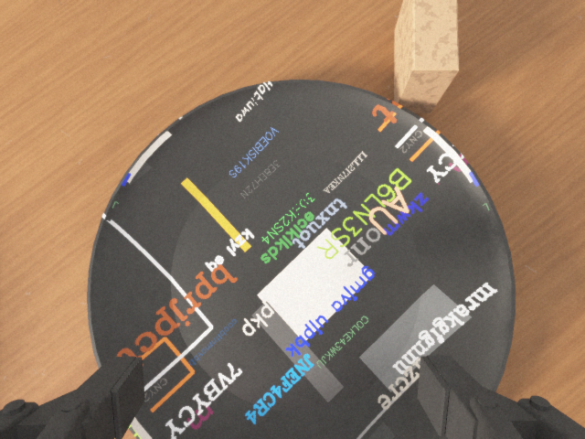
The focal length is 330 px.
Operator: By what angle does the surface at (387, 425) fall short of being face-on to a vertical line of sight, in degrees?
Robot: 22
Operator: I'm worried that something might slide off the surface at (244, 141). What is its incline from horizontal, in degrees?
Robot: 20
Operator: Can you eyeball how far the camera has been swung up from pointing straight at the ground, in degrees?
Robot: 11
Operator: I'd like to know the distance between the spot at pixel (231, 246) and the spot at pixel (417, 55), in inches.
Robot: 5
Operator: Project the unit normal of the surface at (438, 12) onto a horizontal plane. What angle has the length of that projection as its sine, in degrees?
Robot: 0
